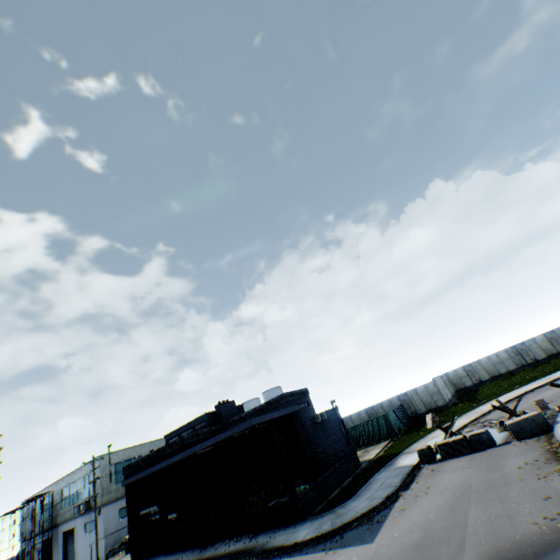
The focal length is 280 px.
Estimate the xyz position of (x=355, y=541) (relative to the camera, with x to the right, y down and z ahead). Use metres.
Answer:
(3.12, 10.77, 11.55)

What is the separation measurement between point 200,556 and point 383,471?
12726mm

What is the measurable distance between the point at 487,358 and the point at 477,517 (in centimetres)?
3992

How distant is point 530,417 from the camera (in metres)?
15.1

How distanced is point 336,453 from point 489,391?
2183 centimetres

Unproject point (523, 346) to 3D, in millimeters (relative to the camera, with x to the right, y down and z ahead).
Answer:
(34241, 9283, 39344)

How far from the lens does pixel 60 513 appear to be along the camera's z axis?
36531 mm

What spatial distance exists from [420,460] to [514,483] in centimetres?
781

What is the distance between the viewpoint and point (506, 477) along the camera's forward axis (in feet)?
37.9

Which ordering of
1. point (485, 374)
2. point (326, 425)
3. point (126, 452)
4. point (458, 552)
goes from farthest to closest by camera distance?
1. point (485, 374)
2. point (126, 452)
3. point (326, 425)
4. point (458, 552)

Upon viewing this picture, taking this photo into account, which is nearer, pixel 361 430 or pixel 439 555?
pixel 439 555

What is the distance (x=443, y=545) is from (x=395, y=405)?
30.1 metres

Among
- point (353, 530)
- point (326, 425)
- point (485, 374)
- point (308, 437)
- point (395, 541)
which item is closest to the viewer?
point (395, 541)

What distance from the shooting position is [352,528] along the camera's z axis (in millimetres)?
12781

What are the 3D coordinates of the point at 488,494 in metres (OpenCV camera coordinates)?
(8.03, 8.27, 10.77)

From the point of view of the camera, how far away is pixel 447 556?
831cm

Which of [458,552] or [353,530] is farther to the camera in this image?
[353,530]

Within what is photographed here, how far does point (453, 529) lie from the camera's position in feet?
31.1

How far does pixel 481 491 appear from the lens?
11266 mm

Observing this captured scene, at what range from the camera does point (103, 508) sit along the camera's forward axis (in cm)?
3148

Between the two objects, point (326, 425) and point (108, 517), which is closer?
point (326, 425)

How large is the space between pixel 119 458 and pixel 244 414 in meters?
22.7

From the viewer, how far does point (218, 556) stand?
16.1 m
